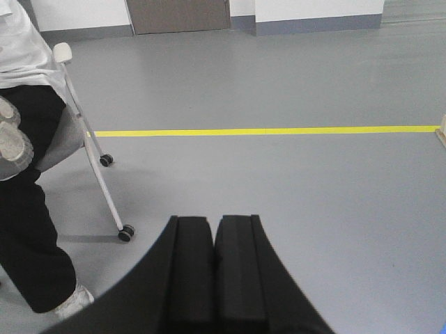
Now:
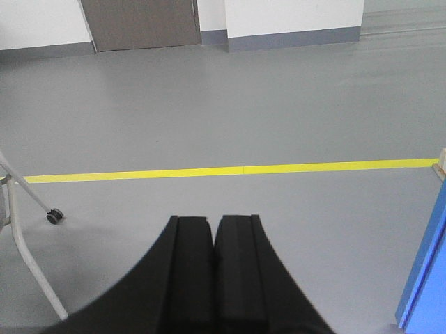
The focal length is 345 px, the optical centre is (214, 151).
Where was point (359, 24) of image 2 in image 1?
[380, 12]
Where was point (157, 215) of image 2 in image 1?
[190, 163]
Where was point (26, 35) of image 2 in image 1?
[72, 18]
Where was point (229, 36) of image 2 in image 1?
[257, 21]
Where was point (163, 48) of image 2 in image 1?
[195, 32]
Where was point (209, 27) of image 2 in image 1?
[238, 13]
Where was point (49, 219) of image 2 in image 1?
[102, 162]
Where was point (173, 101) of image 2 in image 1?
[204, 77]
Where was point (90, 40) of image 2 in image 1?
[130, 23]
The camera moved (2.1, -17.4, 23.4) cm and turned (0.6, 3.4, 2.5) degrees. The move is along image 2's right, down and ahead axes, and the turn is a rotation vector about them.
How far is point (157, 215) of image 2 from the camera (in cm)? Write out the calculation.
In image 1: (190, 163)
Lens distortion: small
Corrected for the turn = (190, 163) rotated by (-0.6, -3.4, -2.5) degrees = (170, 168)
Shift in y = 168 - 215 = -47 px
Pixels from centre = 168 - 151 = 17 px
Depth = (focal length · move down - pixels from centre · move ahead) / shift = (345 · (-17.4) - 17 · 23.4) / (-47) = (-6003 - 397.8) / (-47) = -6400.8 / (-47) = 136.2 cm
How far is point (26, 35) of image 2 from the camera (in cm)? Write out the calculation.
In image 1: (72, 18)
Lens distortion: small
Corrected for the turn = (72, 18) rotated by (-0.6, -3.4, -2.5) degrees = (42, 25)
Shift in x = 42 - 26 = 16 px
Pixels from centre = 42 - 214 = -172 px
Depth = (focal length · move right - pixels from centre · move ahead) / shift = (345 · 2.1 - (-172) · 23.4) / 16 = (724.5 - (-4024.8)) / 16 = 4749.3 / 16 = 296.8 cm
